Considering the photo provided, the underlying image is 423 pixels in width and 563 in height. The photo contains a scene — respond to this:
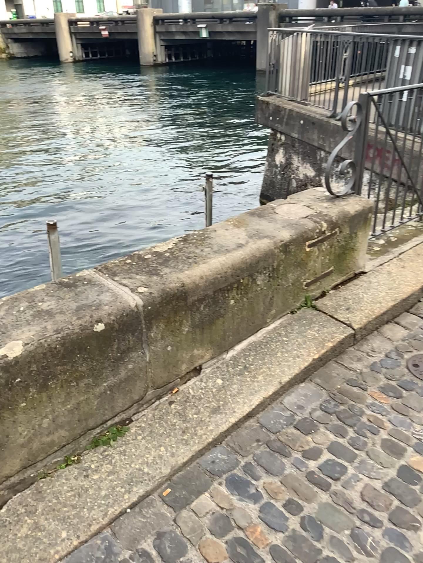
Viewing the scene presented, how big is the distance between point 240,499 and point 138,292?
2.80ft

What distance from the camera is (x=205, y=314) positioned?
2.09m

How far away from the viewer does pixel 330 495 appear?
1676mm

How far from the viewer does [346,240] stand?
2598mm

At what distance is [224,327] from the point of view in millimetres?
2240

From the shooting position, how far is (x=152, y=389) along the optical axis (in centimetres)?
210

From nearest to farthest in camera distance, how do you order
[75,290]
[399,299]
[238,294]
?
[75,290] < [238,294] < [399,299]

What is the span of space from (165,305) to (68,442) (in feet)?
2.13

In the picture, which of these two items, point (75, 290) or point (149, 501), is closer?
point (149, 501)

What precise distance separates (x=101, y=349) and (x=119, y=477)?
1.59 ft

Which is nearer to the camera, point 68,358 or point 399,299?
point 68,358

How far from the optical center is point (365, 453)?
72.2 inches

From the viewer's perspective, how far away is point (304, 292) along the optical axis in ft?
8.50

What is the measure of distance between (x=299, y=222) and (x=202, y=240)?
0.59 m

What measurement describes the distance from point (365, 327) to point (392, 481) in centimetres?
89

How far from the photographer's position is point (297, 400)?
6.96 feet

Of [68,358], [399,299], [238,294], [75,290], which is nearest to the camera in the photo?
[68,358]

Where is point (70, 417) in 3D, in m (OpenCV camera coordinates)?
(-0.55, 0.56, 1.83)

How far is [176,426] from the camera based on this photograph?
1.95m

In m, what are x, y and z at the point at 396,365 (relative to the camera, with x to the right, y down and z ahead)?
(0.91, 0.44, 2.30)

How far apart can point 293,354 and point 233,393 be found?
0.39 metres

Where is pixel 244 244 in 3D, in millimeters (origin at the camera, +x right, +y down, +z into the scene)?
(165, -152, 2287)
